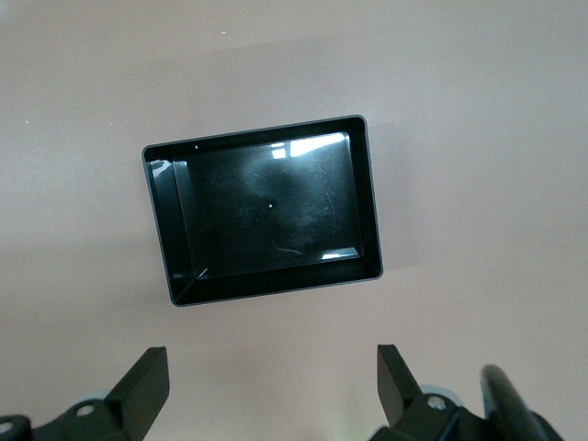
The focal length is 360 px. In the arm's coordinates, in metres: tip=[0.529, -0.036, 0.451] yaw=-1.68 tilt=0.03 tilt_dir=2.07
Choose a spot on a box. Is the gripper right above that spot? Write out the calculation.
Box: pixel (367, 201)
Where the gripper would land: (293, 221)
Offset right in the picture ≈ 0.119 m
Offset up in the picture ≈ 0.037 m
Picture right, in the arm's axes = (cos(yaw), sin(yaw)) = (cos(-1.68), sin(-1.68)) = (-0.109, -0.994)
Picture up, in the arm's axes = (-sin(yaw), cos(yaw)) = (0.994, -0.109)
Move = offset right × picture right + offset up × picture up = 0.119 × (-0.109, -0.994) + 0.037 × (0.994, -0.109) = (0.024, -0.122) m
Goal = tip + move = (0.529, -0.036) + (0.024, -0.122) = (0.553, -0.158) m
Distance to move = √(0.024² + (-0.122)²) = 0.124 m
Lined up (within 0.02 m)? 0.124 ≥ 0.02, so no
